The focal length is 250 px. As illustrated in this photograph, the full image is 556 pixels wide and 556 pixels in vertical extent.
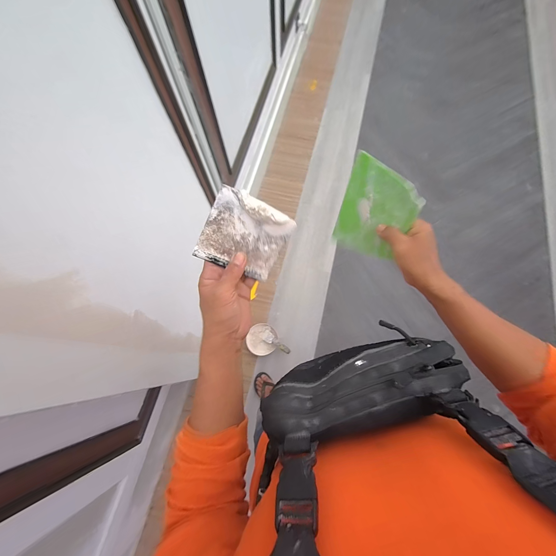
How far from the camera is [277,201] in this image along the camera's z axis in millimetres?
1760

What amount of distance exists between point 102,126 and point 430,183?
5.465 feet

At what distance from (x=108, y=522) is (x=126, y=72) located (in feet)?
4.469

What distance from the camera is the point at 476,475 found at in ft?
0.625

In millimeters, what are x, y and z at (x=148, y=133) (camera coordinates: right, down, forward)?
(-291, -323, 564)

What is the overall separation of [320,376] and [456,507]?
0.532 ft

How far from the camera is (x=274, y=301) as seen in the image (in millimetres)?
1540

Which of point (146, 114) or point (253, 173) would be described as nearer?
point (146, 114)

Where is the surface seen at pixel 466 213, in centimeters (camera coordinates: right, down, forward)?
(114.0, -39.3, 152.3)

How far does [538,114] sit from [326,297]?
2.186m

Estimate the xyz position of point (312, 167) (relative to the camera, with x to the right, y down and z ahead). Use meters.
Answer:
(0.251, -0.807, 1.844)

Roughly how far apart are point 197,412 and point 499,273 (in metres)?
1.858

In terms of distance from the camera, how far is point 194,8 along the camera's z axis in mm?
909

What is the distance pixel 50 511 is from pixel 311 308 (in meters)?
1.228

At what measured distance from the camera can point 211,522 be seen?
0.845ft

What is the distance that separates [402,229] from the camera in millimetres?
397

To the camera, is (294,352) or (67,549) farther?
(294,352)

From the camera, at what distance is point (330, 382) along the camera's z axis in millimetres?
299

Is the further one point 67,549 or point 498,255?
point 498,255

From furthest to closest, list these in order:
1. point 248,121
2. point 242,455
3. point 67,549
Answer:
point 248,121 > point 67,549 > point 242,455

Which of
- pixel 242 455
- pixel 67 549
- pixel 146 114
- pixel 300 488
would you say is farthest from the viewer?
pixel 67 549

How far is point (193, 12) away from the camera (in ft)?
2.998

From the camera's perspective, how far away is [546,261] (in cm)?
151.2
